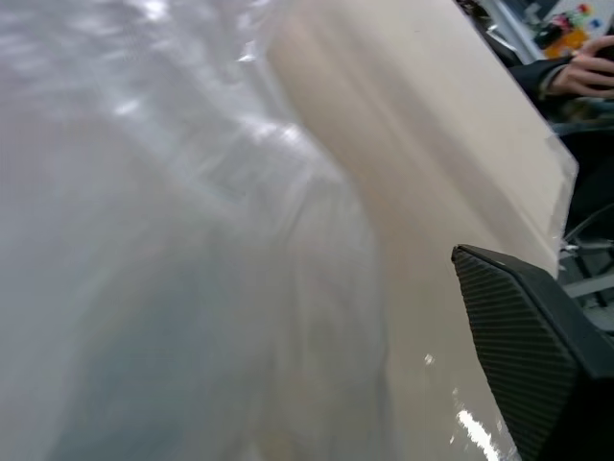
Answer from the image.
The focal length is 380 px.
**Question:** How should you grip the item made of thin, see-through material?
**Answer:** Gently pinch a loose fold of the plastic.

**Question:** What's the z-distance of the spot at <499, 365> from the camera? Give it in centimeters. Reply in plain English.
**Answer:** It's roughly 7.7 centimetres from the lens.

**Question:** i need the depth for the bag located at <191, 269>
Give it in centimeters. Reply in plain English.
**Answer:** Close to 14.3 centimetres.

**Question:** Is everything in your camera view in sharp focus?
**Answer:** No, the nearby plastic on the left is quite blurry, while the ridged black finger is sharper.

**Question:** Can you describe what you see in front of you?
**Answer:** A shiny, translucent plastic bag or wrapping fills the left side of my view, very close to the camera, beside a glossy beige surface. A black, ridged gripper finger comes in at the lower right. In the upper right corner there is part of a person's hand and some small, colorful items in the background.

